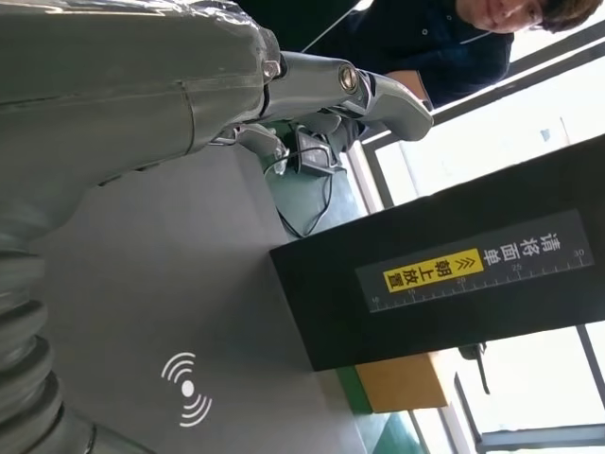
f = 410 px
the surface at [507, 200] camera depth: 327 millimetres.
the surface at [599, 285] camera depth: 308 millimetres.
the surface at [532, 207] camera depth: 319 millimetres.
the surface at [330, 340] camera depth: 431 millimetres.
the surface at [563, 70] camera depth: 2102 millimetres.
the surface at [474, 291] camera depth: 348 millimetres.
the surface at [576, 176] range from camera: 304 millimetres.
Euclidean distance the surface at [576, 176] to the surface at [507, 200]: 53 millimetres.
